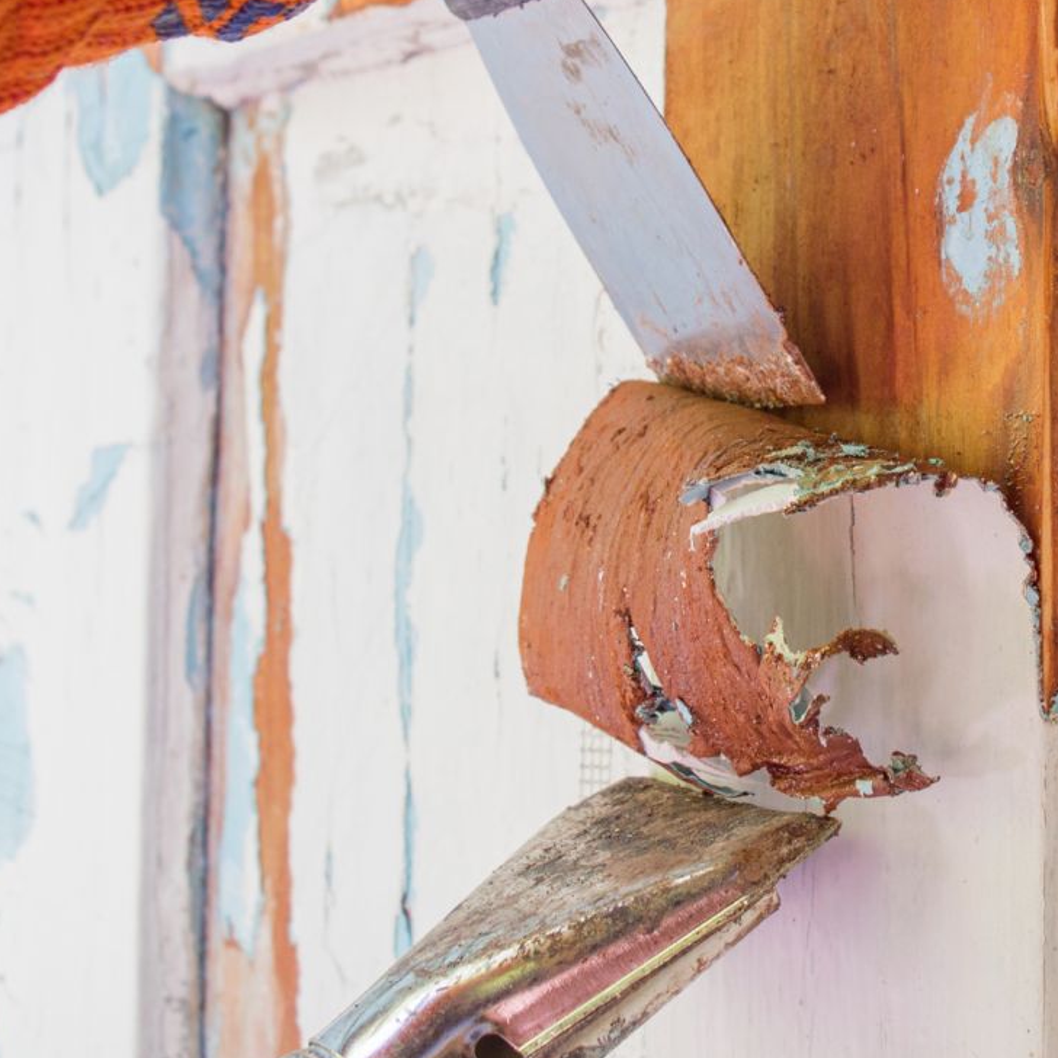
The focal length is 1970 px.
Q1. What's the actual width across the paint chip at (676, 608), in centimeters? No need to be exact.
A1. Looks like 7 cm.

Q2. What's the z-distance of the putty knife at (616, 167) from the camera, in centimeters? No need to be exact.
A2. It's 34 cm away.

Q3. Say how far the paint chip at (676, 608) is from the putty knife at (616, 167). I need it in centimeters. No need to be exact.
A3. That's roughly 8 cm.

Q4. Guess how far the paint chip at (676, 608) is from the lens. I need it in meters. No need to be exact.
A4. 0.32 m, roughly.

